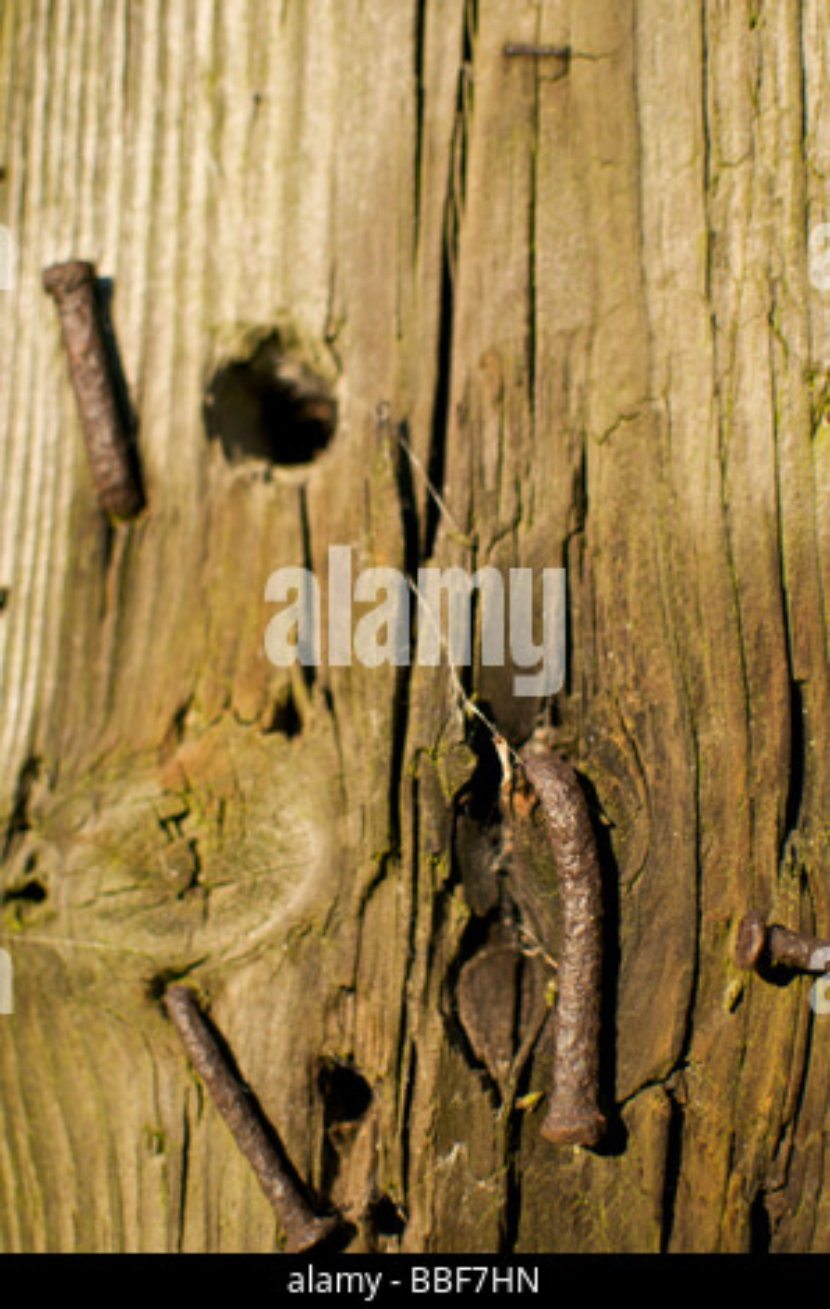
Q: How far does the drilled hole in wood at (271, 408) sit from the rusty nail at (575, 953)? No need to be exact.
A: 4 in
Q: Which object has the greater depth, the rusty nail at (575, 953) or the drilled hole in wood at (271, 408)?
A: the drilled hole in wood
